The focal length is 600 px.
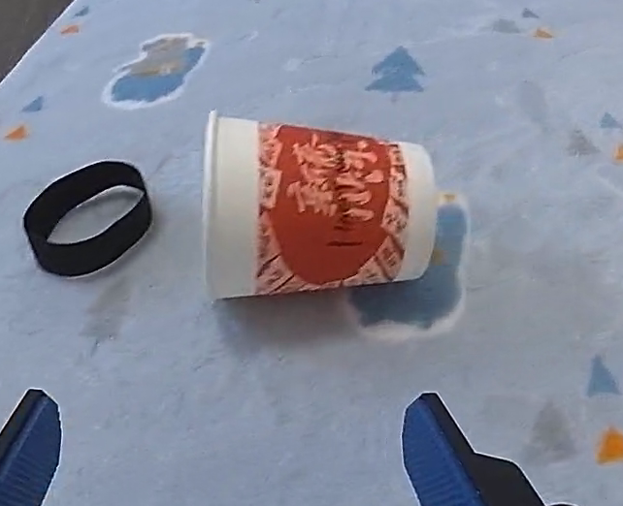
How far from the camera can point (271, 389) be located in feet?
0.694

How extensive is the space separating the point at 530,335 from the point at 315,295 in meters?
0.088

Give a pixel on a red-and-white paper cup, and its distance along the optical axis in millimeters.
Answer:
[314,215], 198 millimeters

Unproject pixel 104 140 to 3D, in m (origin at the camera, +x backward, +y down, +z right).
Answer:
(-0.309, -0.063, -0.113)

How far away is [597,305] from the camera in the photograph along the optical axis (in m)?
0.231

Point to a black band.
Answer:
(87,232)

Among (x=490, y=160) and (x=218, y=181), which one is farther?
(x=490, y=160)

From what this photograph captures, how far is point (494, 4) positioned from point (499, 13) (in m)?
0.015

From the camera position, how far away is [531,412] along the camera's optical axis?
20.1 cm

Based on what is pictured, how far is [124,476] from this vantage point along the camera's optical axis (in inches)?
7.41

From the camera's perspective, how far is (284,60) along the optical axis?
356 mm

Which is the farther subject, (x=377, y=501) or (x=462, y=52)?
(x=462, y=52)

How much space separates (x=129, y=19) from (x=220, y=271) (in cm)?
29.4

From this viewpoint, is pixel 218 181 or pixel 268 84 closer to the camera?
pixel 218 181

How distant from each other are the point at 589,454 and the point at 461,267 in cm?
9.5

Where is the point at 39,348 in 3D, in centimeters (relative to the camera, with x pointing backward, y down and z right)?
(-22.2, 3.9, -11.0)

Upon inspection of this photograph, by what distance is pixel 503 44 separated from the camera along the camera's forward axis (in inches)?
14.51

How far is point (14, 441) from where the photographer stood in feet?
0.285

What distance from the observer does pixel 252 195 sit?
192 millimetres
